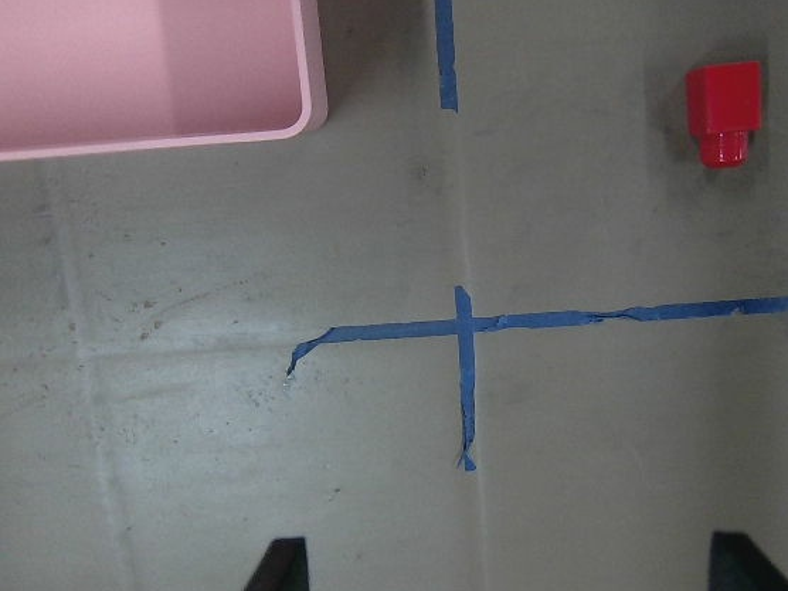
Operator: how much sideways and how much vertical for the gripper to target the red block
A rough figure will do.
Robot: 14 cm to the right, 16 cm up
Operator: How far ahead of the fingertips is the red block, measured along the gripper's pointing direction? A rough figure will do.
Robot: 23 cm
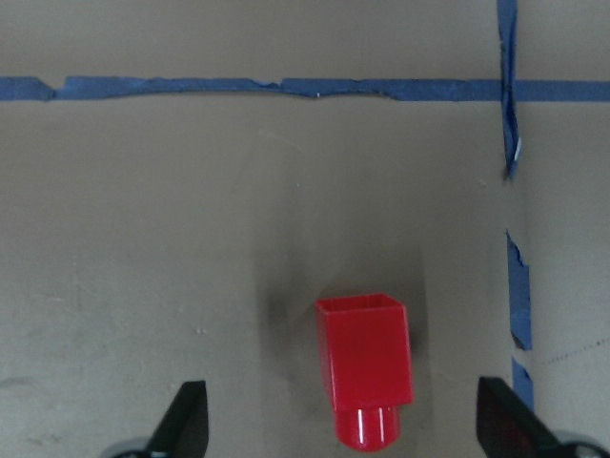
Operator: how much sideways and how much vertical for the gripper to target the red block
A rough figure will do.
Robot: 1 cm to the right, 2 cm up
